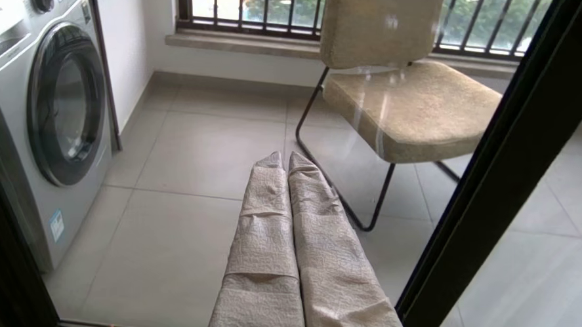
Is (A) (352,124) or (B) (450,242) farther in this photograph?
(A) (352,124)

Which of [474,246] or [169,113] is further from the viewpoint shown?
[169,113]

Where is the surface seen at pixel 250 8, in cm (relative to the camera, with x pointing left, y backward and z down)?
(20.9, -223.5, -78.1)

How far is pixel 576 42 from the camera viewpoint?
53.5cm

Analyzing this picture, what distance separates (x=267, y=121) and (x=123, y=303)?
113.6cm

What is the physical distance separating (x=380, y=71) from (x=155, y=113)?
41.18 inches

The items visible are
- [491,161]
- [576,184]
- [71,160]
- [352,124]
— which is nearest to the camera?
[491,161]

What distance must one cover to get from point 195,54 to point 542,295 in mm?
1824

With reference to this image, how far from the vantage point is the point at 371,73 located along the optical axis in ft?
5.995

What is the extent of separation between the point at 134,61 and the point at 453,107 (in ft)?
4.459

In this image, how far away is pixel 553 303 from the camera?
148.9cm

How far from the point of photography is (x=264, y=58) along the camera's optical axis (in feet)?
7.341

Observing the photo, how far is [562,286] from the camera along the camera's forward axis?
5.098ft

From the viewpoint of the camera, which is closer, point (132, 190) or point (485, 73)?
point (132, 190)

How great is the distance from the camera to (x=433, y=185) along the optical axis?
1.905m

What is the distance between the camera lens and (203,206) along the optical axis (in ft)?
5.361

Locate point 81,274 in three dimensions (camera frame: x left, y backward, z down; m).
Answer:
(0.689, -1.335, 0.367)

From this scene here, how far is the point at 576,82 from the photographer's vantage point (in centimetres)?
56.8

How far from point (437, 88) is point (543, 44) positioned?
1.245m

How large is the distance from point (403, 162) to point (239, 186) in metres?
0.661

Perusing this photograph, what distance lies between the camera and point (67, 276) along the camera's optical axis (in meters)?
1.319

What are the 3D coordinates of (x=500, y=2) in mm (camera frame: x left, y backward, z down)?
(-971, -2150, -744)

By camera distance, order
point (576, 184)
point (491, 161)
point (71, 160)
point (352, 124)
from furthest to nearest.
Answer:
1. point (576, 184)
2. point (352, 124)
3. point (71, 160)
4. point (491, 161)
